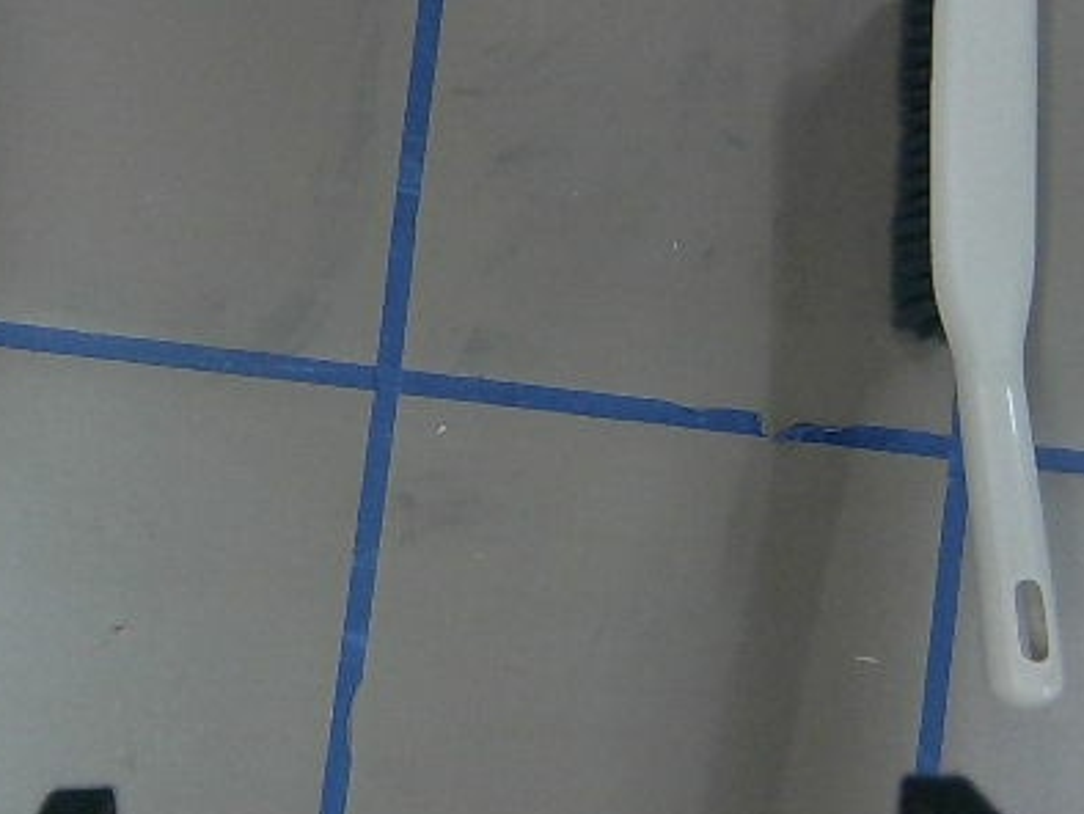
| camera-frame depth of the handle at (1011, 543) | 45.6 cm |
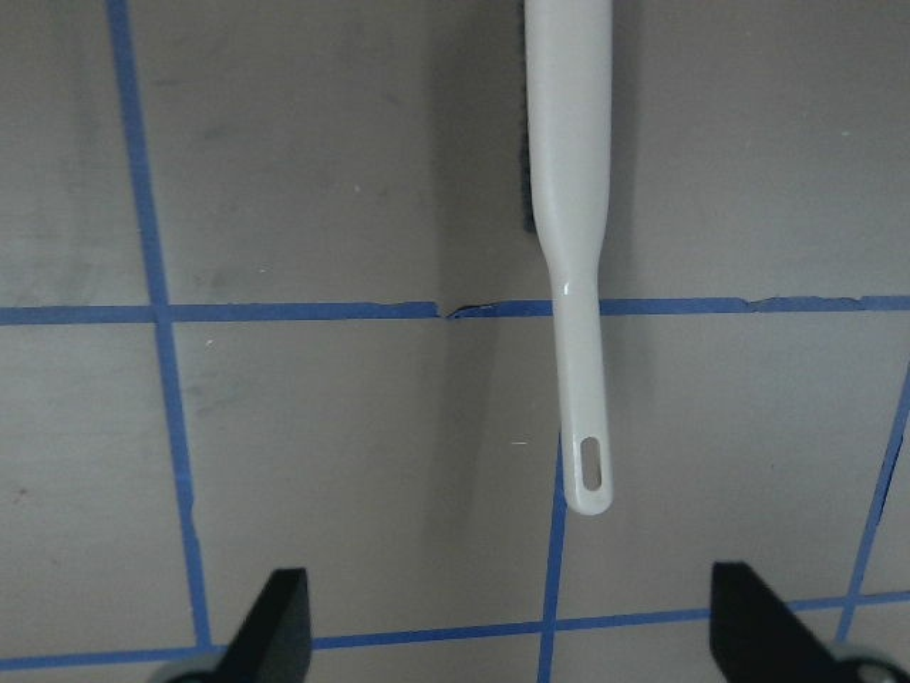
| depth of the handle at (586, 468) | 34.1 cm |
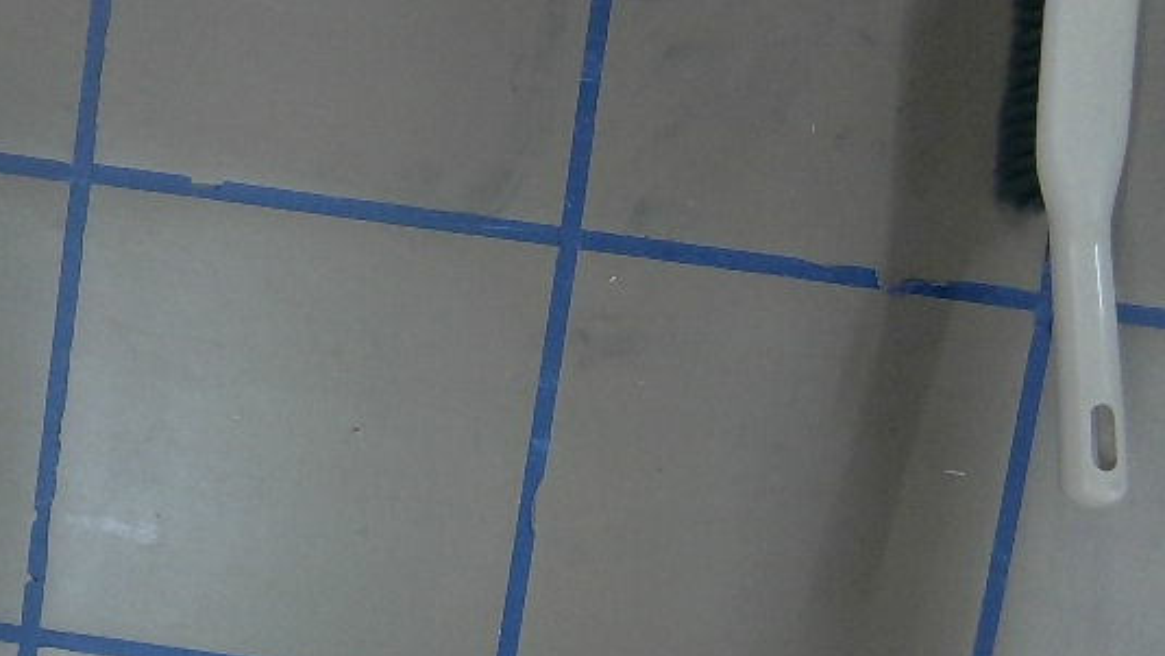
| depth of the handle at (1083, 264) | 44.1 cm |
